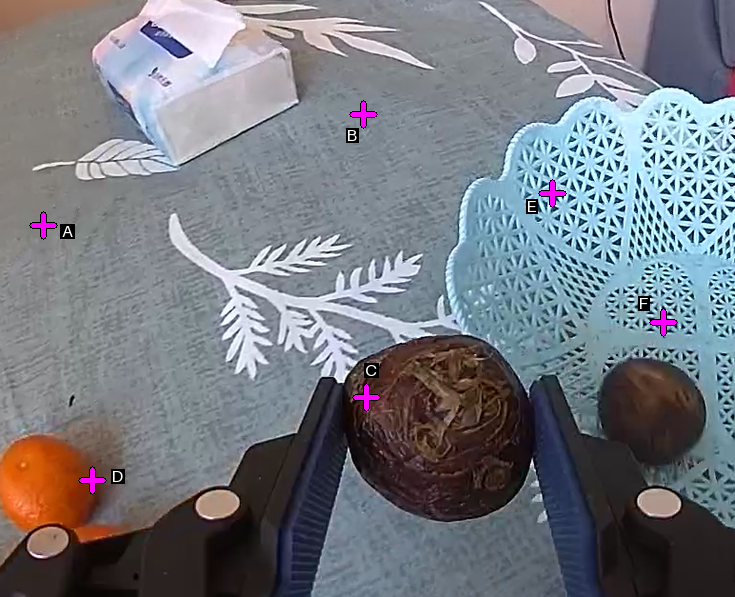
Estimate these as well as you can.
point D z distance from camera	19.8 cm.
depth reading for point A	29.8 cm.
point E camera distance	24.4 cm.
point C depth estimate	11.3 cm.
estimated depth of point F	22.7 cm.
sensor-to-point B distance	33.8 cm.
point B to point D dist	24.9 cm.
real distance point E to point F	7.5 cm.
